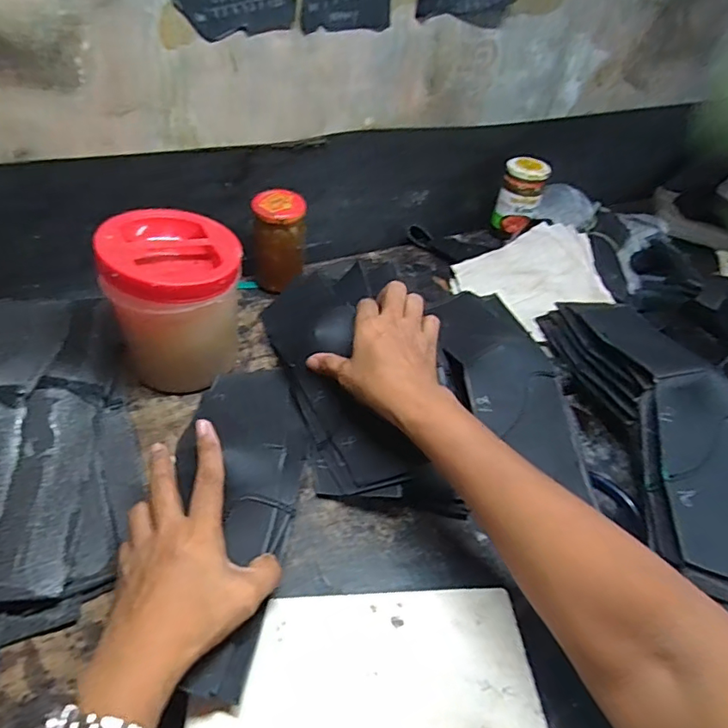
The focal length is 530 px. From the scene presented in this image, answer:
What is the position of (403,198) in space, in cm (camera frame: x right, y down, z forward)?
(5.6, -23.7, 75.0)

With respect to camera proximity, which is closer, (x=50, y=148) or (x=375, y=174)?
(x=50, y=148)

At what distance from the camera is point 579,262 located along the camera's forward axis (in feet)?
2.256

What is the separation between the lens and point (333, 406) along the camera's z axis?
19.09 inches

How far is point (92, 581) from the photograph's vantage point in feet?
1.228

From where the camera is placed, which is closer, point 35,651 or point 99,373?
point 35,651

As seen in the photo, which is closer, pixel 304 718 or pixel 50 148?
pixel 304 718

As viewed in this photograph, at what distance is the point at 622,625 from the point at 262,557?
0.738 ft

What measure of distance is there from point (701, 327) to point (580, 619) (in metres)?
0.510

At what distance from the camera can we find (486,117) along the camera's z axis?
0.735 metres

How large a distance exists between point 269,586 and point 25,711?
16.5cm

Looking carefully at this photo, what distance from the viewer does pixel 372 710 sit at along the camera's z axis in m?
0.329

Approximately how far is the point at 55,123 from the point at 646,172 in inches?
32.15

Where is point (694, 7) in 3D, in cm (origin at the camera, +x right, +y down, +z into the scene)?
(46.4, -50.2, 74.2)

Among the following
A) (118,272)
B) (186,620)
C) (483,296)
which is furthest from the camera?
(483,296)

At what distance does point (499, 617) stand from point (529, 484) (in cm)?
10.7

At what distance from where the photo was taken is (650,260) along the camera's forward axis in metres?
0.737

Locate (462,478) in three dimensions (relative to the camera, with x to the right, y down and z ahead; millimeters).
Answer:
(68, 79, 366)

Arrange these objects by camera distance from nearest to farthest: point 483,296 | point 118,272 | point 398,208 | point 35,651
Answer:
point 35,651 → point 118,272 → point 483,296 → point 398,208

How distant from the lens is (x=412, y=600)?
381 mm

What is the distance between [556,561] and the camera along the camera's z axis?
328mm

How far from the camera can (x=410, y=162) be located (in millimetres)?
729

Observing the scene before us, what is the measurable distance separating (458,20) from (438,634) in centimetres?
64.5
